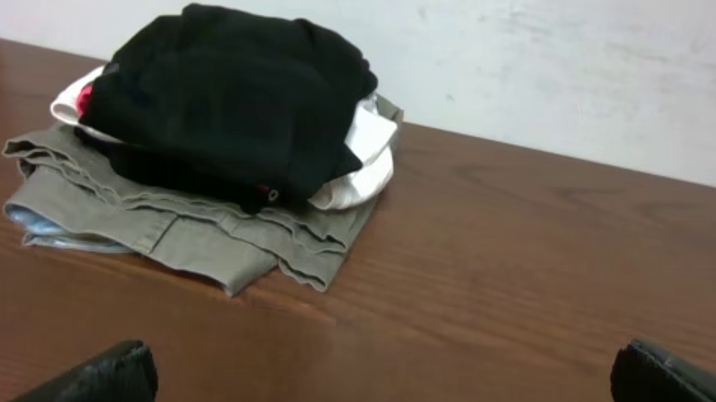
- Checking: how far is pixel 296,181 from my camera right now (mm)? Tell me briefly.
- 333 mm from the camera.
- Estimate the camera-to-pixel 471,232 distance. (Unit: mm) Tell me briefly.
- Its depth is about 430 mm.
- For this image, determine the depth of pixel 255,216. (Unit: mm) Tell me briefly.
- About 349 mm.
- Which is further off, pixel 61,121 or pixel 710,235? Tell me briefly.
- Probably pixel 710,235.
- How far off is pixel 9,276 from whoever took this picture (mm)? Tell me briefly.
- It's about 318 mm away.
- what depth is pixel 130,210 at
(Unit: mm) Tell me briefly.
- The camera is 343 mm from pixel 130,210.
